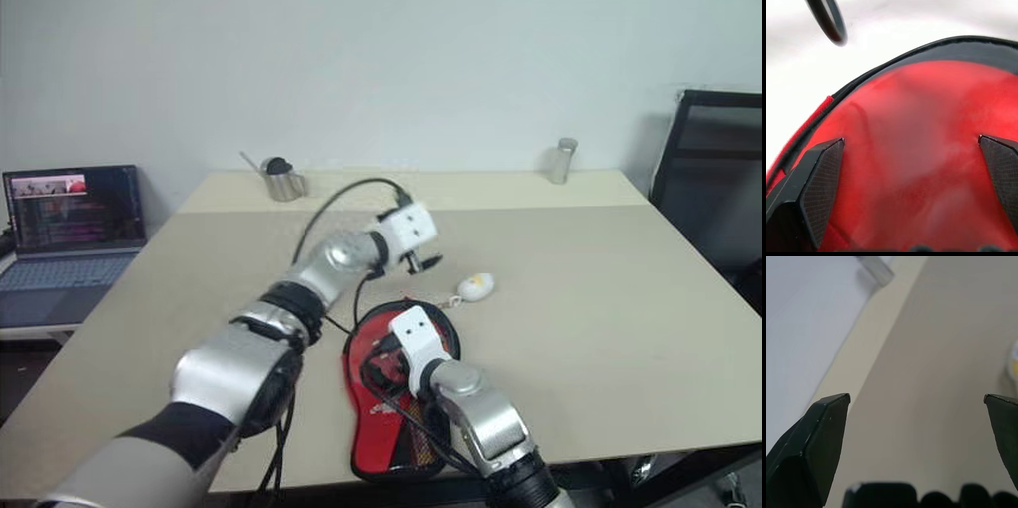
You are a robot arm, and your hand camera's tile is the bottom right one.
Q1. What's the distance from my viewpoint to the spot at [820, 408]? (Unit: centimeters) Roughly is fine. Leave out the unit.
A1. 8

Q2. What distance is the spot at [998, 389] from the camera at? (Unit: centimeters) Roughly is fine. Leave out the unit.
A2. 23

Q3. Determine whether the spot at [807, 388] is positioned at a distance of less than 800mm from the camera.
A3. Yes.

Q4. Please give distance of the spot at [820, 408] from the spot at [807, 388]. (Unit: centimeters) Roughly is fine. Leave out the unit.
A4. 46

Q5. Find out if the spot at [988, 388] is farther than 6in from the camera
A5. Yes.

